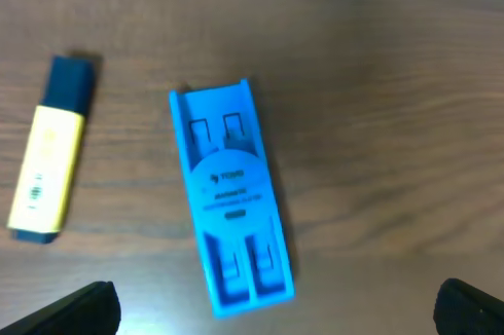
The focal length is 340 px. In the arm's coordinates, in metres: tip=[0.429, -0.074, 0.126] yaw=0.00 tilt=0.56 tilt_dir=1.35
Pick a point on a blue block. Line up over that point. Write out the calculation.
Blue block: at (238, 226)
Where the gripper would land: (250, 261)
Gap right in the image ~ -0.008 m
Gap up in the image ~ 0.021 m
Image right, in the arm's axes = (cos(yaw), sin(yaw)) = (cos(0.00), sin(0.00)) = (1.000, 0.000)
Image up, in the arm's axes = (-sin(yaw), cos(yaw)) = (0.000, 1.000)
Move = gap right * image right + gap up * image up = -0.008 * (1.000, 0.000) + 0.021 * (0.000, 1.000) = (-0.008, 0.021) m
Target = tip + move = (0.429, -0.074) + (-0.008, 0.021) = (0.421, -0.053) m
Length of the move = sqrt((-0.008)**2 + 0.021**2) = 0.022 m
Lined up before moving (within 0.02 m)? 0.022 >= 0.02, so no
